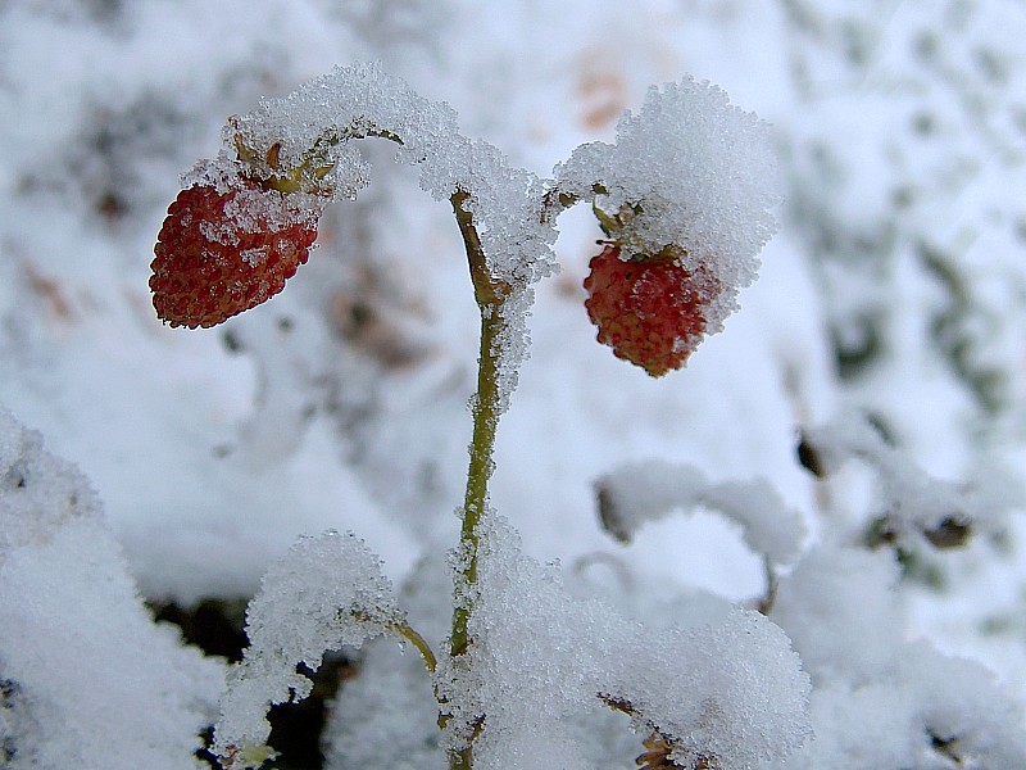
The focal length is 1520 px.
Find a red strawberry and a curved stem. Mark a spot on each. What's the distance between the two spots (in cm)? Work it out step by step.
Red strawberry: pixel (226, 252), depth: about 11.0 cm
Curved stem: pixel (481, 419), depth: about 11.4 cm
Difference in the image plane: about 2.2 cm
Depth difference = 11.4 - 11.0 = 0.4 cm
Straight-line distance = sqrt(difference in the image plane^2 + depth difference^2) = sqrt(2.2^2 + 0.4^2) = 2.2 cm
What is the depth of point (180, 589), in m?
0.146
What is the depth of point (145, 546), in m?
0.149
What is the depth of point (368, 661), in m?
0.145
